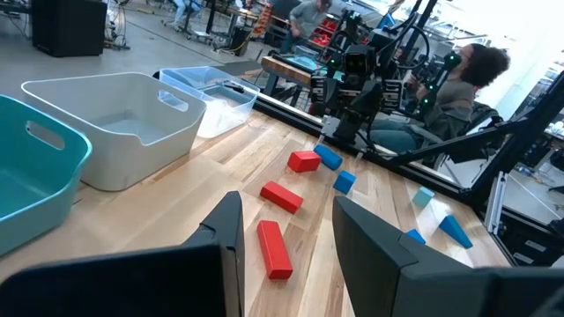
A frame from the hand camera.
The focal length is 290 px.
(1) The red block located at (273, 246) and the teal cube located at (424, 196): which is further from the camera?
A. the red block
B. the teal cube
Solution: B
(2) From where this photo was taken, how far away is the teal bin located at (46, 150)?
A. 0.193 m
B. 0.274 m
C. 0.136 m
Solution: B
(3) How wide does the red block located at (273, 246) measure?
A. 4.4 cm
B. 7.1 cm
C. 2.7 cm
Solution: C
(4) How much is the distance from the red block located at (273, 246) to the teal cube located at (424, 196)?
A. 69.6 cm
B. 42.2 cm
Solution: B
